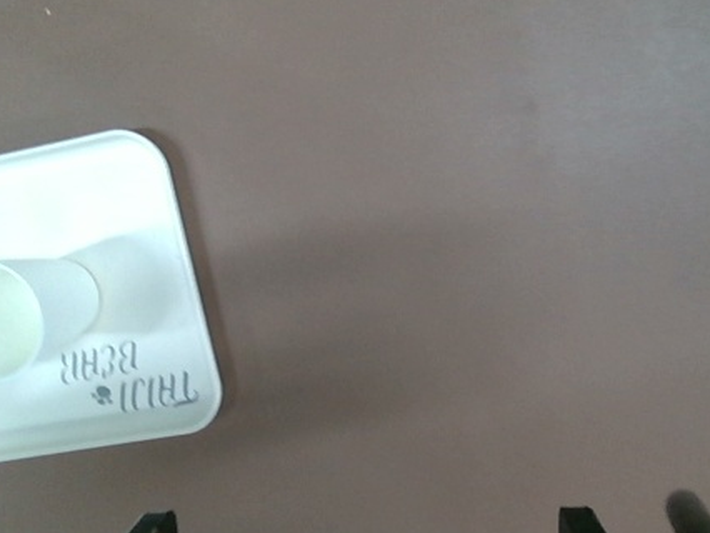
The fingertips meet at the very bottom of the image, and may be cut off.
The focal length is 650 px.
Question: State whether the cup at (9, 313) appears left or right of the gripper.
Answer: left

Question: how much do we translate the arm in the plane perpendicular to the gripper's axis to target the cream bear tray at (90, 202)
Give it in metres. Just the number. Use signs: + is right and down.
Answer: [-0.208, -0.083]

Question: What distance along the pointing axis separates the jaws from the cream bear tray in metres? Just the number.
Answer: 0.294

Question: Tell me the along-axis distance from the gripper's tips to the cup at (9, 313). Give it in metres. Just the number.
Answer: 0.238

